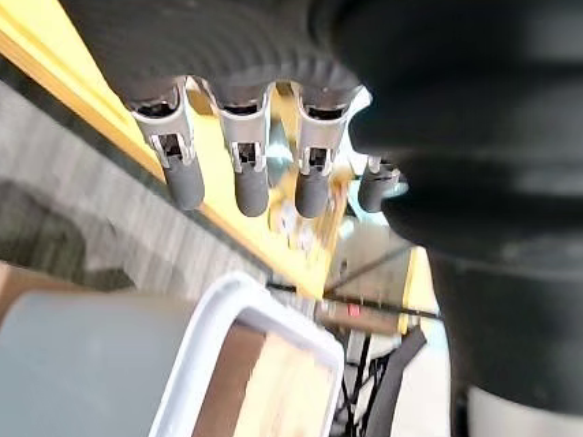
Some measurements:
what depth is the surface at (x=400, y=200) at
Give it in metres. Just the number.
0.068

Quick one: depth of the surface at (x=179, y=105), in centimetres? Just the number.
13.0

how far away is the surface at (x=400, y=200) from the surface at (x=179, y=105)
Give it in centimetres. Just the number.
8.6

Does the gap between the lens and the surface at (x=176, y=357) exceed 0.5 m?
no

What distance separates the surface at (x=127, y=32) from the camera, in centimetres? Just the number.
8.2

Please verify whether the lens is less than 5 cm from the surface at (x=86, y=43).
no

